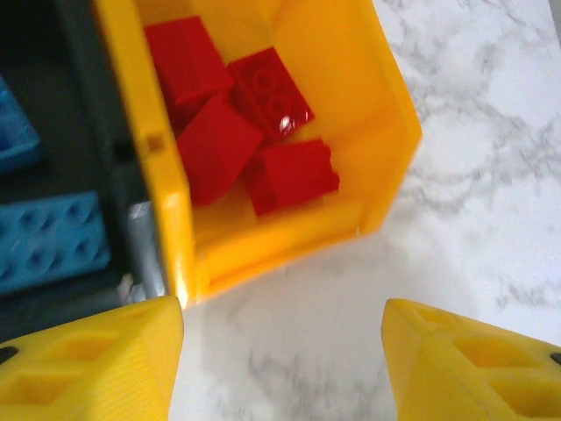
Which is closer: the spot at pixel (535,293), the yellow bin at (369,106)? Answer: The yellow bin at (369,106) is closer to the camera.
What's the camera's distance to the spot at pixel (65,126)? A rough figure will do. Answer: I'd say 16 centimetres.
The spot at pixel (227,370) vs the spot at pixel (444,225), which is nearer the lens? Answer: The spot at pixel (227,370) is closest.
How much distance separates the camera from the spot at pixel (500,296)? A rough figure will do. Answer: I'd estimate 28 centimetres.
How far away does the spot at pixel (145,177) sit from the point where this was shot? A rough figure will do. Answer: It's about 10 centimetres away.
